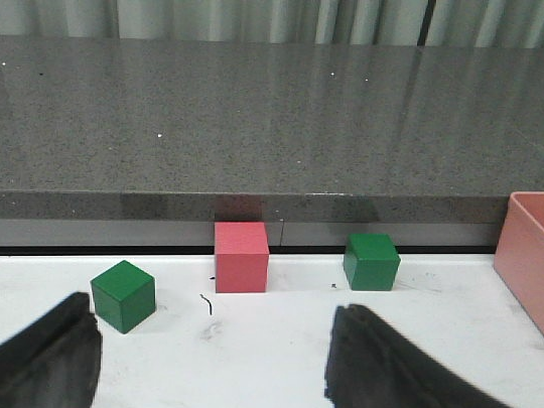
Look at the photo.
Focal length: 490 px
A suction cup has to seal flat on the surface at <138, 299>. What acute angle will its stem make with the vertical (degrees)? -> 87
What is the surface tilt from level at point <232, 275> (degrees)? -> 87
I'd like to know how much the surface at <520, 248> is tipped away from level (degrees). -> 87
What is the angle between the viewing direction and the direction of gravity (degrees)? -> 57
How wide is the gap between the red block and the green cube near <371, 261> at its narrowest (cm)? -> 10
